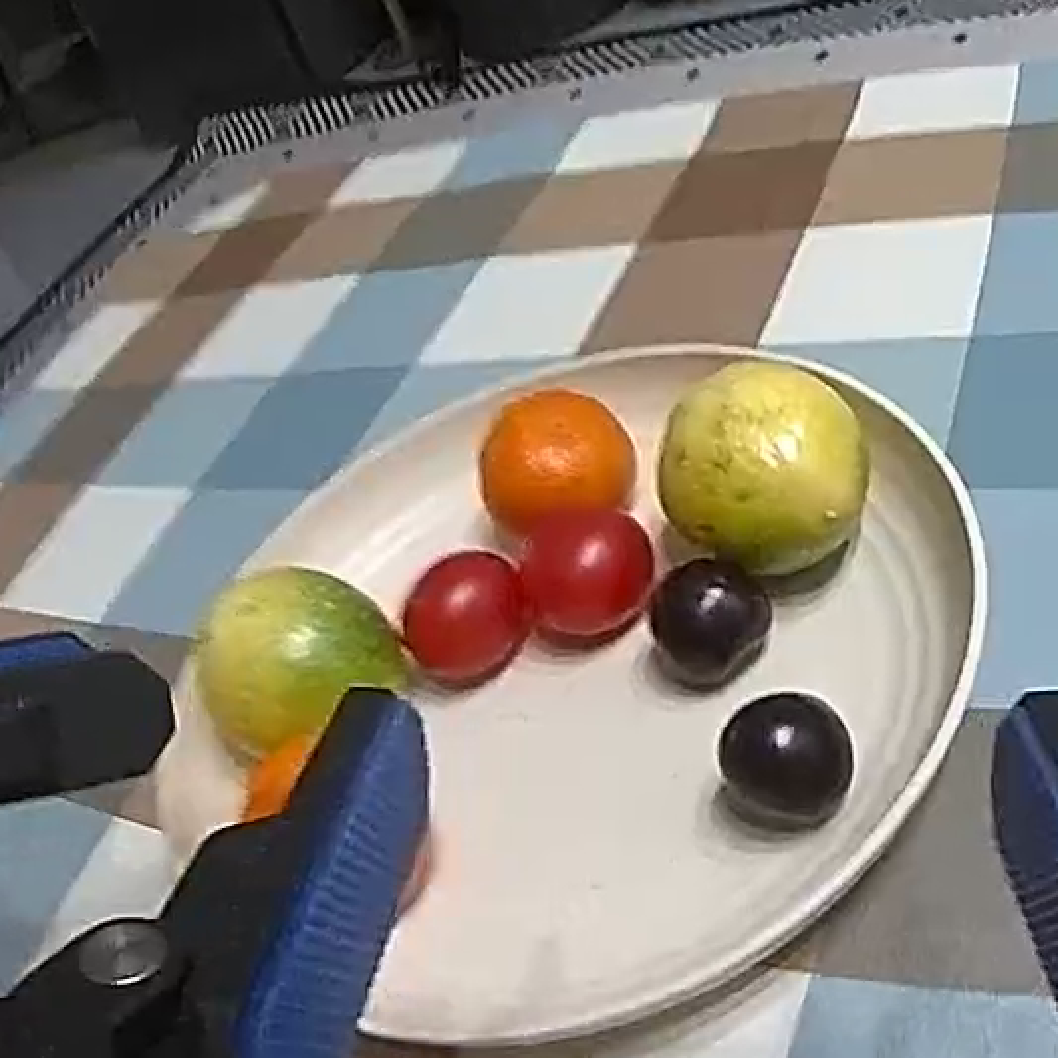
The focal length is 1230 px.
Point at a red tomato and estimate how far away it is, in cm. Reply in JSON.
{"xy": [469, 616], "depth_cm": 25.6}
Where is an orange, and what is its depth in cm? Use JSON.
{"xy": [556, 453], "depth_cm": 27.5}
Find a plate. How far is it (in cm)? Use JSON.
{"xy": [590, 894], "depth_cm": 21.5}
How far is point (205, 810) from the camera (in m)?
0.234
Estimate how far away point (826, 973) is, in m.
0.191
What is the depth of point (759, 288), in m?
0.363
